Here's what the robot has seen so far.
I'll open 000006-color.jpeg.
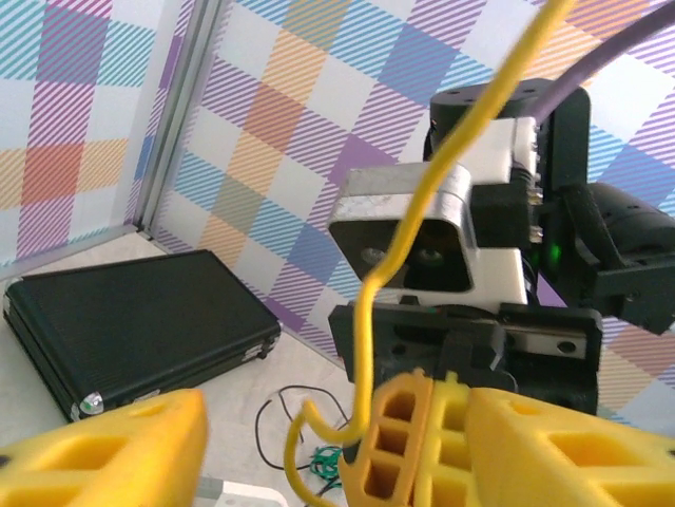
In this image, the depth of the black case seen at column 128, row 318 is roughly 20.0 in.
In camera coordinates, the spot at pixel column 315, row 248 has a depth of 29.8 in.
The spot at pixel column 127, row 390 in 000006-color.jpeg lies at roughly 17.0 in from the camera.
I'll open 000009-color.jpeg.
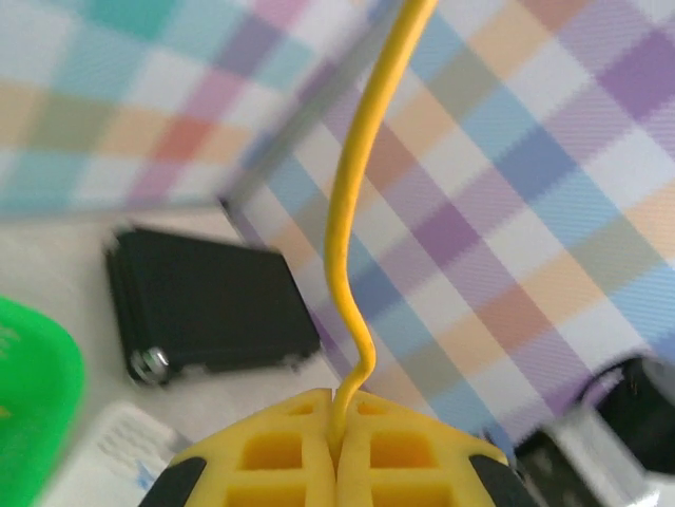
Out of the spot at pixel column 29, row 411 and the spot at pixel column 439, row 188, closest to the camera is the spot at pixel column 29, row 411.
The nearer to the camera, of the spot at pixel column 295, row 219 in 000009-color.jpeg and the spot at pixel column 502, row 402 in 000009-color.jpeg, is the spot at pixel column 502, row 402 in 000009-color.jpeg.
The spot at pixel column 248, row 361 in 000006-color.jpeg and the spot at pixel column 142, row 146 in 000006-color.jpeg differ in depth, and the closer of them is the spot at pixel column 248, row 361 in 000006-color.jpeg.
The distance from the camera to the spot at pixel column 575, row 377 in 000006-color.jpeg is 6.0 in.
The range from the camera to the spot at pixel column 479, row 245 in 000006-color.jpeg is 5.1 in.
